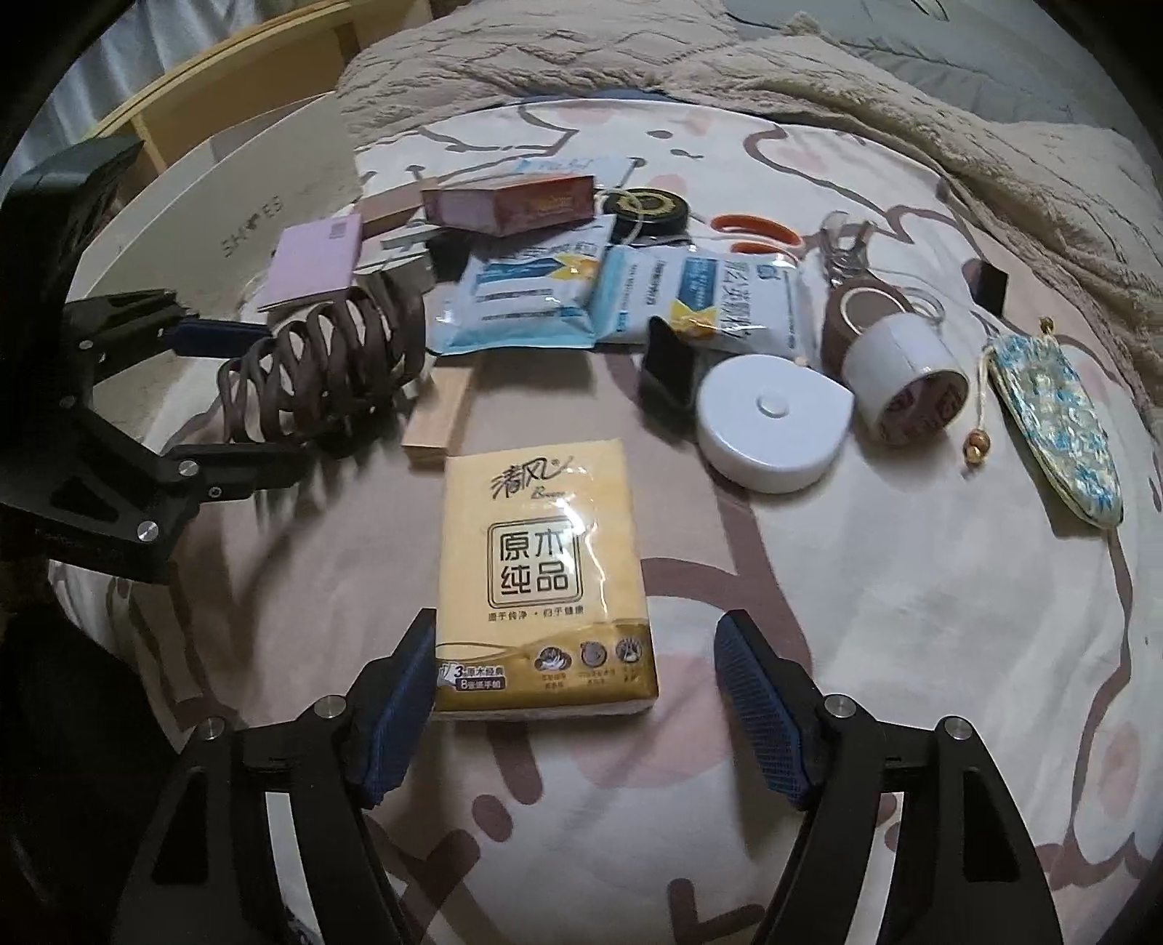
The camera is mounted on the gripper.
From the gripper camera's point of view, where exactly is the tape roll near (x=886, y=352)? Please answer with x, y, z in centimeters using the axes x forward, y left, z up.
[11.9, -10.0, 4.9]
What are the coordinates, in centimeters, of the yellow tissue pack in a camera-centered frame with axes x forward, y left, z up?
[9.8, 0.9, -2.9]
